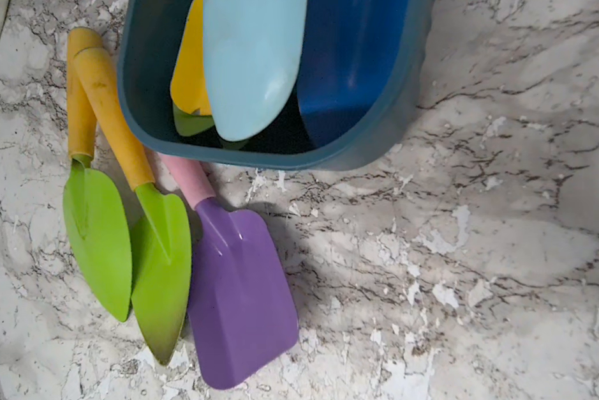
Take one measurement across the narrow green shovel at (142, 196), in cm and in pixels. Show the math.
Physical size ~ 19.5 cm
Edge pixels: (105, 50), (179, 335)
Size in pixels = sqrt((179 - 105)**2 + (335 - 50)**2) = 294 px
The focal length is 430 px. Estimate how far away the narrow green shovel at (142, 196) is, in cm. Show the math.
Depth = focal length * physical size / size in pixels = 430 * 19.5 / 294 = 28.5 cm
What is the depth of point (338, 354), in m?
0.227
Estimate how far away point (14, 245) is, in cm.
37.7
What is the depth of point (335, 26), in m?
0.222
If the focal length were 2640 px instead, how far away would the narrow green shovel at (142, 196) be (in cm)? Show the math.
Depth = focal length * physical size / size in pixels = 2640 * 19.5 / 294 = 175.1 cm
